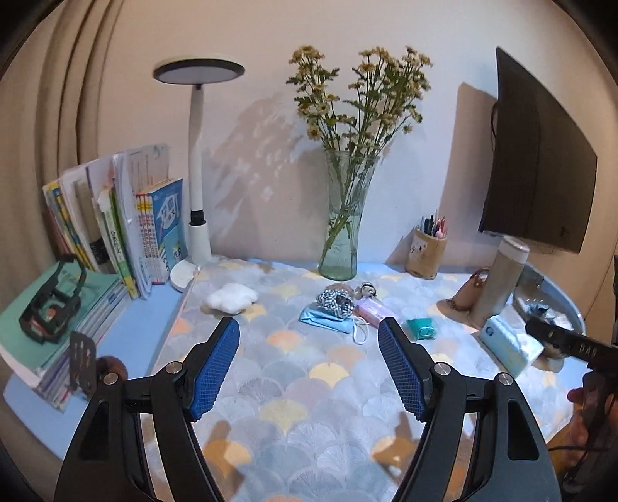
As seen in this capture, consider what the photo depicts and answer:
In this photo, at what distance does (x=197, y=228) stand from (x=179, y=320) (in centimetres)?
21.8

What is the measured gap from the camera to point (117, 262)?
36.1 centimetres

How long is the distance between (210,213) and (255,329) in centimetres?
33.3

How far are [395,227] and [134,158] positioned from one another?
2.099ft

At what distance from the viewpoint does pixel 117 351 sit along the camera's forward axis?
28.4 centimetres

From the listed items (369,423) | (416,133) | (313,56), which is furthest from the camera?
(416,133)

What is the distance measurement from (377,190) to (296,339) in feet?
1.32

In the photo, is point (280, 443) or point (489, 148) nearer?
point (280, 443)

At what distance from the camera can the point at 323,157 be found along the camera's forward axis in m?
0.52

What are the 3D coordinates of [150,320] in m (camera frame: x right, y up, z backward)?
(-0.295, -0.119, -0.367)

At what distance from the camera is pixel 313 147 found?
50.5cm

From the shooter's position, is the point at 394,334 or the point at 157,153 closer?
the point at 394,334

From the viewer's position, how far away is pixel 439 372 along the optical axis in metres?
0.07

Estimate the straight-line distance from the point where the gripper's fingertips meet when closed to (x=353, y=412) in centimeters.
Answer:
22.0

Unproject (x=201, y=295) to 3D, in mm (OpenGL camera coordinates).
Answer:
(-205, -74, -429)

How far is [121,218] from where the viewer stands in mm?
329

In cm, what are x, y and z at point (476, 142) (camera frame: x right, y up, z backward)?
(48.9, 33.2, -49.4)

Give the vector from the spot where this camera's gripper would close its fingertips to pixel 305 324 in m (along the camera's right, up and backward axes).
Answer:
(-0.001, -0.084, -0.279)

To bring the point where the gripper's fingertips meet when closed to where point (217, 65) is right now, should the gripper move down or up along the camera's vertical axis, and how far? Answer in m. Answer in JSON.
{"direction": "up", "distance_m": 0.326}

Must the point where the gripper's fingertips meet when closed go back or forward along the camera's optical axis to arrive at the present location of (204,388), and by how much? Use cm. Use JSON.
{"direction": "back", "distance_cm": 5.9}

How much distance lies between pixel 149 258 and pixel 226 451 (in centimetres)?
41.0

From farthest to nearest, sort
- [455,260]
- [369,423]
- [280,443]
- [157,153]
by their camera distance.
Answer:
[455,260], [157,153], [369,423], [280,443]

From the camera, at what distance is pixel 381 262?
65.5 cm

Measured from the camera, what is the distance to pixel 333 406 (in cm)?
26.8

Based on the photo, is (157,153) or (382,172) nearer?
(157,153)

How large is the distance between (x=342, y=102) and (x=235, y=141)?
10.05 inches

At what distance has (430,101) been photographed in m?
0.45
